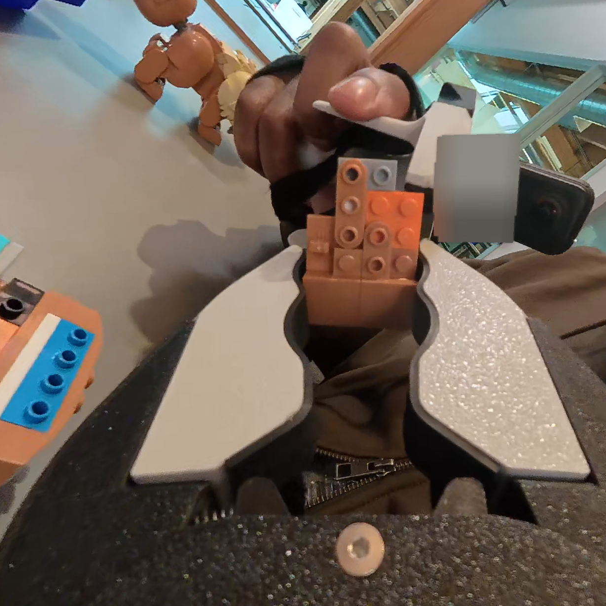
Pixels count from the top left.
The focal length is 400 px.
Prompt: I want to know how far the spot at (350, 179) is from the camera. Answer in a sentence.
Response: It's roughly 106 mm from the lens.

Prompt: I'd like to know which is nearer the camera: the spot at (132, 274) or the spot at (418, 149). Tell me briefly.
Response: The spot at (418, 149).

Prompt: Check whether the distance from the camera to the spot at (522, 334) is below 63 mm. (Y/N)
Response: N

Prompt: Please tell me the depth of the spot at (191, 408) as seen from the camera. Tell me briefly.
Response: About 78 mm from the camera.

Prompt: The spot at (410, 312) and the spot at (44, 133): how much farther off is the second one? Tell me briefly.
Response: 122 mm behind.

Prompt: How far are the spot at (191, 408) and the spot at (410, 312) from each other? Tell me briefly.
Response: Straight line: 63 mm.

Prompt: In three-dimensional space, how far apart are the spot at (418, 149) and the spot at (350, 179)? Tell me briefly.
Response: ~27 mm

